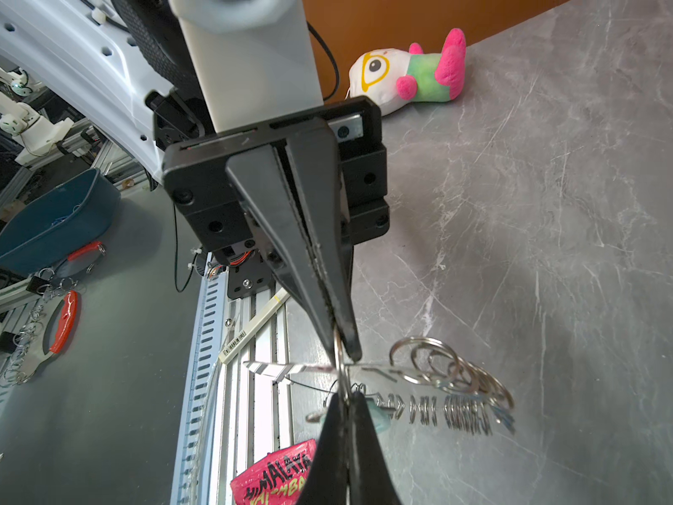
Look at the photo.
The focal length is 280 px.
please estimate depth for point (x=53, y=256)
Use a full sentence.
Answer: In this image, the depth of point (x=53, y=256) is roughly 59.0 cm.
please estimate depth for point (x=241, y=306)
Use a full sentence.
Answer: In this image, the depth of point (x=241, y=306) is roughly 38.8 cm.
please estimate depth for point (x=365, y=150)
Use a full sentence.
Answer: In this image, the depth of point (x=365, y=150) is roughly 14.3 cm.
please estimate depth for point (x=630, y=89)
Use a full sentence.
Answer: In this image, the depth of point (x=630, y=89) is roughly 34.8 cm.
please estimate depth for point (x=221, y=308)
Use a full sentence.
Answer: In this image, the depth of point (x=221, y=308) is roughly 39.9 cm.
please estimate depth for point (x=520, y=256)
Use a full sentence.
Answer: In this image, the depth of point (x=520, y=256) is roughly 29.2 cm.
